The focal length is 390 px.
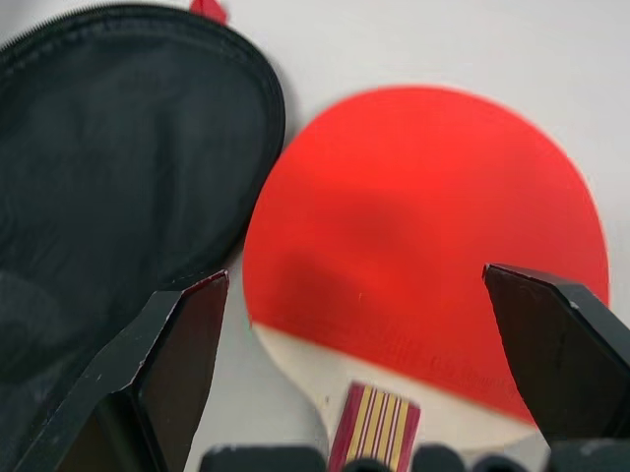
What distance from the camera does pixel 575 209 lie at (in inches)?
7.16

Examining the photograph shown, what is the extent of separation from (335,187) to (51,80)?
0.558ft

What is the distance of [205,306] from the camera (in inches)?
3.40

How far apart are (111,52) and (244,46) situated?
2.99 inches

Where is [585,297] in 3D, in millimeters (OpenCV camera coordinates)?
(53, 12, 74)

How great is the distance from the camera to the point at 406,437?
0.15m

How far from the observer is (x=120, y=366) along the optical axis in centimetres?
6.1

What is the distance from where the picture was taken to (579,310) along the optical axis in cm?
7.0

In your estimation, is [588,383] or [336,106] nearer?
[588,383]

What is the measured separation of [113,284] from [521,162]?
0.20 metres

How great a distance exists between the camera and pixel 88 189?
19.2 centimetres

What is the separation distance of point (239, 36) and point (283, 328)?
163mm

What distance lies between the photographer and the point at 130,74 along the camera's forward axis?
0.699ft

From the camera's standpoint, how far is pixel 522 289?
8.7 centimetres

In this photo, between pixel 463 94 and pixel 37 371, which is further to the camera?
pixel 463 94

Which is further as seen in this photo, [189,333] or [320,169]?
[320,169]

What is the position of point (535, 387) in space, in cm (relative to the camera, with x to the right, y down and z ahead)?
(4.7, 3.2, 8.0)
